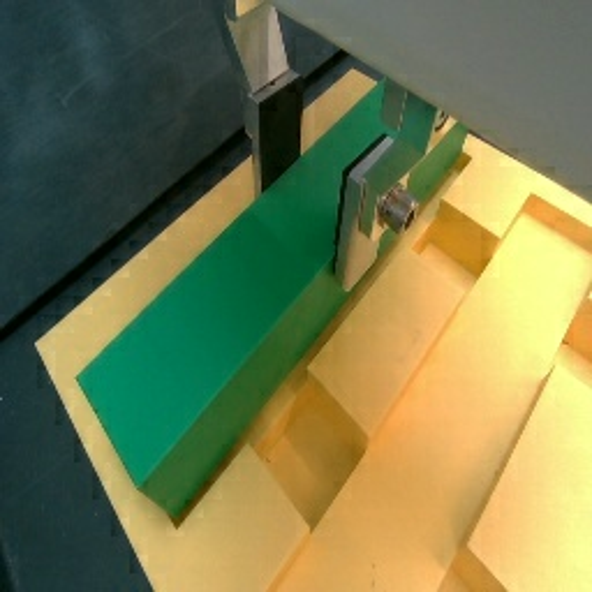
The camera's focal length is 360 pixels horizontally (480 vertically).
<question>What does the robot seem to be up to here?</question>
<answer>Gripping or placing a block</answer>
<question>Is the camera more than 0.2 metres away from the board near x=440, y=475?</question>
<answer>no</answer>
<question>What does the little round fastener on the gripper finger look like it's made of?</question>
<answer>Metal</answer>
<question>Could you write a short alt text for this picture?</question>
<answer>Gripper fingers straddle a long green block resting in a pale yellow base with recessed slots.</answer>
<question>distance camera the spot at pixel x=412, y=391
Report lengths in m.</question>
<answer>roughly 0.153 metres</answer>
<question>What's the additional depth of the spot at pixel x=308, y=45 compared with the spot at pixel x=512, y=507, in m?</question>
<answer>roughly 0.216 metres</answer>
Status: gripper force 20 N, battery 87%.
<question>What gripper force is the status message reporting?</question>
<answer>20 N</answer>
